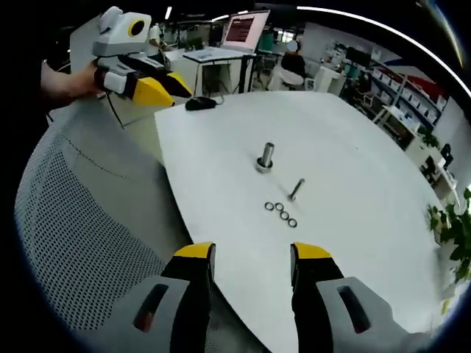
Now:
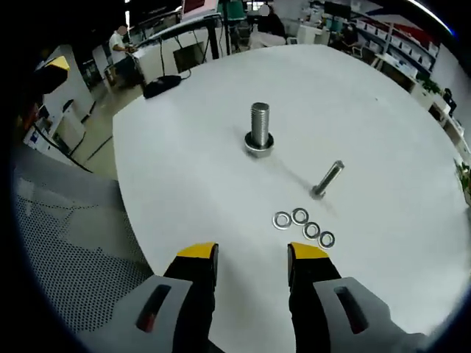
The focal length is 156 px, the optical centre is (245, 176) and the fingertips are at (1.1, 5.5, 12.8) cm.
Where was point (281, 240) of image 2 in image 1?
[266, 216]
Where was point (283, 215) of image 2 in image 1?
[270, 204]
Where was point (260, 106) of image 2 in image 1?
[270, 144]
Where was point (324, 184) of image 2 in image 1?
[294, 192]
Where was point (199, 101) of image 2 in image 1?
[229, 127]
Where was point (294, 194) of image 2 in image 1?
[278, 196]
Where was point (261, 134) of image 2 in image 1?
[267, 160]
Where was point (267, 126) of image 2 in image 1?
[271, 156]
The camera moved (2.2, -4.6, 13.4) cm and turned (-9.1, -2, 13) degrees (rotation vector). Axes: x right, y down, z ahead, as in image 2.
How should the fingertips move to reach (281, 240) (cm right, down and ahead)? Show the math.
In image 1: (266, 216)
Lens distortion: small
Without the rotation = (266, 216) rotated by (9.1, 2, -13) degrees = (277, 185)
Shift in y = 185 - 240 = -55 px
Pixels from centre = 185 - 176 = 9 px
Depth = (focal length * move down - pixels from centre * move ahead) / shift = (156 * (-4.6) - 9 * 13.4) / (-55) = (-717.6 - 120.6) / (-55) = -838.2 / (-55) = 15.2 cm
Right of the camera: about 3.8 cm
Down from the camera: about 6.8 cm
From the fingertips = (right, down, depth) - fingertips = (3.8, 6.8, 15.2) - (1.1, 5.5, 12.8) = (2.7, 1.3, 2.4) cm
Would closing now pinch that exact spot? no
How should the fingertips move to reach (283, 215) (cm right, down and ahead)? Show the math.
In image 1: (270, 204)
Lens distortion: small
Without the rotation = (270, 204) rotated by (9.1, 2, -13) degrees = (278, 172)
Shift in y = 172 - 215 = -43 px
Pixels from centre = 172 - 176 = -4 px
Depth = (focal length * move down - pixels from centre * move ahead) / shift = (156 * (-4.6) - (-4) * 13.4) / (-43) = (-717.6 - (-53.6)) / (-43) = -664 / (-43) = 15.4 cm
Right of the camera: about 3.9 cm
Down from the camera: about 4.0 cm
From the fingertips = (right, down, depth) - fingertips = (3.9, 4.0, 15.4) - (1.1, 5.5, 12.8) = (2.8, -1.5, 2.6) cm
Would closing now pinch that exact spot? no
